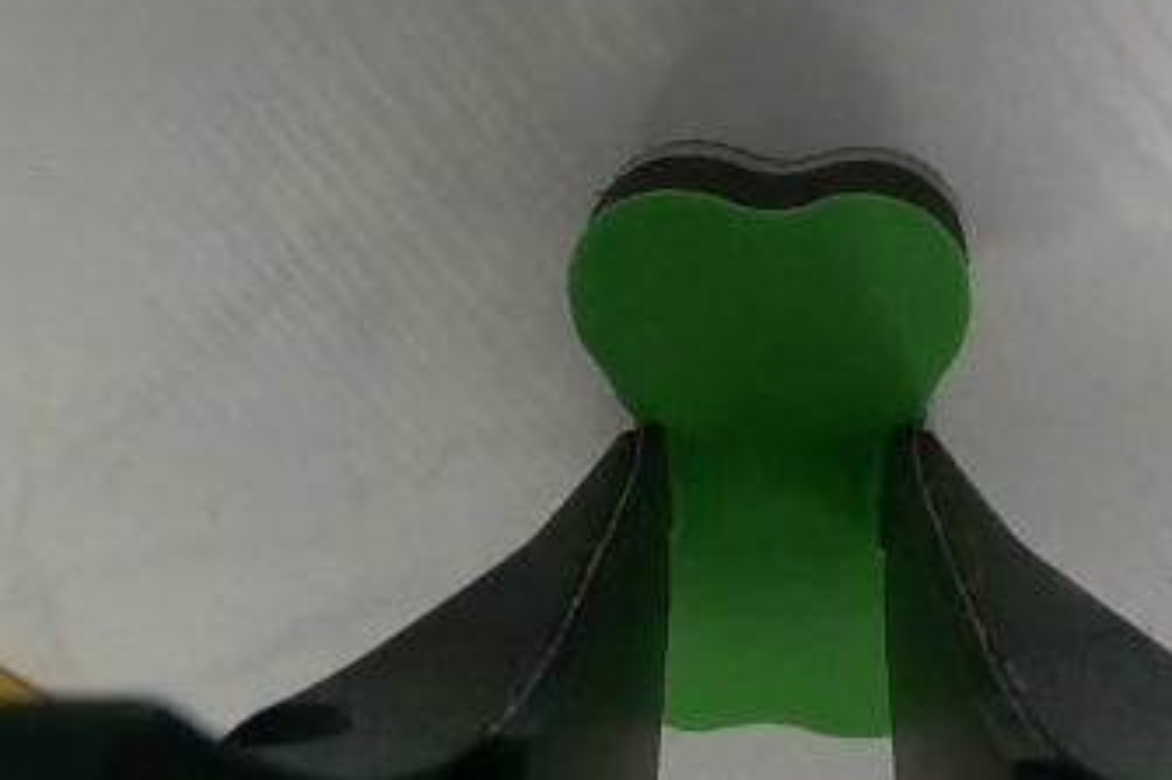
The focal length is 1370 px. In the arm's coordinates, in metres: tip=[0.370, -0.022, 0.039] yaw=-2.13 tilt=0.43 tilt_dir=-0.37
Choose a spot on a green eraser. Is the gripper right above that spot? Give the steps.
Green eraser: pixel (767, 323)
Going straight down, the gripper lands at: (775, 466)
Gap right in the picture ≈ 0.000 m
Gap up in the picture ≈ 0.017 m
Picture right, in the arm's axes = (cos(yaw), sin(yaw)) = (cos(-2.13), sin(-2.13)) = (-0.531, -0.848)
Picture up, in the arm's axes = (-sin(yaw), cos(yaw)) = (0.848, -0.531)
Move = gap right * picture right + gap up * picture up = 0.000 * (-0.531, -0.848) + 0.017 * (0.848, -0.531) = (0.014, -0.009) m
Target = tip + move = (0.370, -0.022) + (0.014, -0.009) = (0.384, -0.031) m
Length of the move = sqrt(0.014^2 + (-0.009)^2) = 0.017 m
Lined up (within 0.02 m)? 0.017 < 0.02, so yes
